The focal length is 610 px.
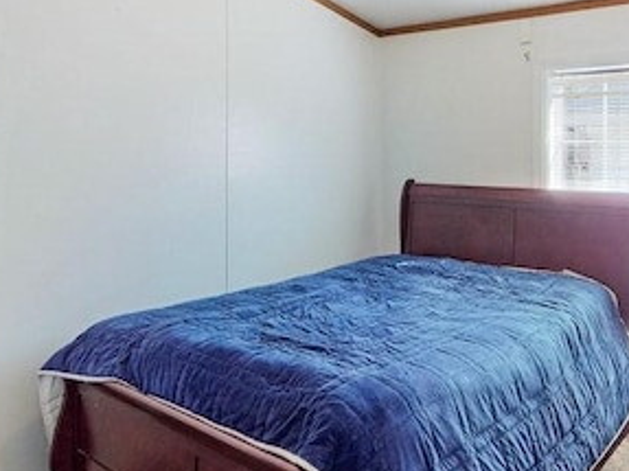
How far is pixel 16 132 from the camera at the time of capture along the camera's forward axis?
8.24 feet

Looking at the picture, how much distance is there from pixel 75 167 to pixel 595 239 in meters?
2.53

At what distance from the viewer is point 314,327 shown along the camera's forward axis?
2229 millimetres

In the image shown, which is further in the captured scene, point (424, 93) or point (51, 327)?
point (424, 93)

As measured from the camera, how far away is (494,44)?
367 cm

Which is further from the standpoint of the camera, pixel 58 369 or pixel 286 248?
pixel 286 248

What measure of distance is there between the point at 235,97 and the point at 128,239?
951 millimetres

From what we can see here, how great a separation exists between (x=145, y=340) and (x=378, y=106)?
8.82 feet

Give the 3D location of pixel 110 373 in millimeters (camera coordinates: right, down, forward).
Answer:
(-660, 455, 2166)

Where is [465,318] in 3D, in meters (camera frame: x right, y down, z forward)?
(0.59, 0.32, 2.31)

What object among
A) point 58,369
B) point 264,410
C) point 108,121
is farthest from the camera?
point 108,121

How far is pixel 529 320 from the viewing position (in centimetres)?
227

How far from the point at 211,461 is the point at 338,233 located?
2.43m

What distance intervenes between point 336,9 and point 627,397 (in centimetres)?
283

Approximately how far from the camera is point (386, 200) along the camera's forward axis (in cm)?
434

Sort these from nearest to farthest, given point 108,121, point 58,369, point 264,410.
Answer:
point 264,410 → point 58,369 → point 108,121

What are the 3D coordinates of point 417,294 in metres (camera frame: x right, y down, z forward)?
(0.48, 0.27, 2.76)

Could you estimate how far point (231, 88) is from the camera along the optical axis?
328 centimetres

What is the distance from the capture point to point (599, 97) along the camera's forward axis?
3.29 metres

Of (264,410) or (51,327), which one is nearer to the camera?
(264,410)

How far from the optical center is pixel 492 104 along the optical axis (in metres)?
3.71

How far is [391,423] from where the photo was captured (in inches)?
59.5

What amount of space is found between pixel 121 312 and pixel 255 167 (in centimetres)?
105
